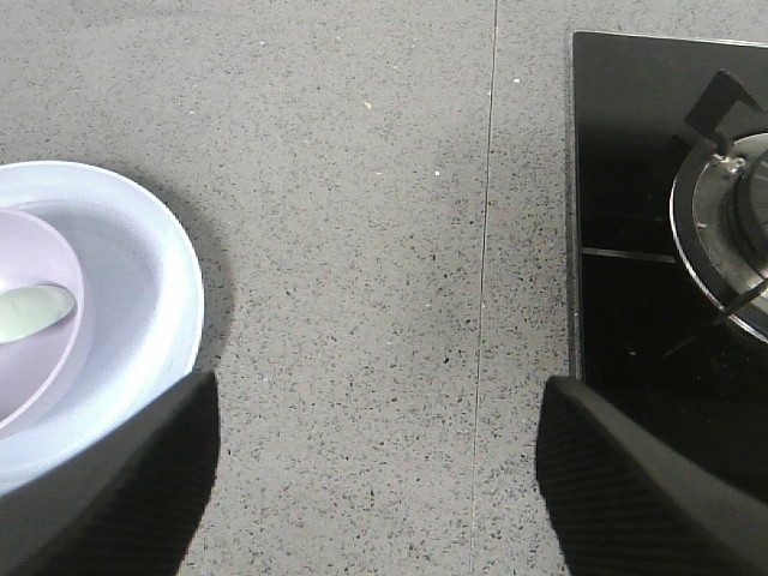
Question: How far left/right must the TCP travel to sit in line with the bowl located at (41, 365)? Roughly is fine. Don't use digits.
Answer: twenty centimetres left

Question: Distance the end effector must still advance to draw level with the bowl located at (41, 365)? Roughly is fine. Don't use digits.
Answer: twenty centimetres

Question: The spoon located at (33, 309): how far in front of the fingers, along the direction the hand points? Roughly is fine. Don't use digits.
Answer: twenty-one centimetres

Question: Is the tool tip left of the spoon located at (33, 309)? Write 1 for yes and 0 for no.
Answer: 0

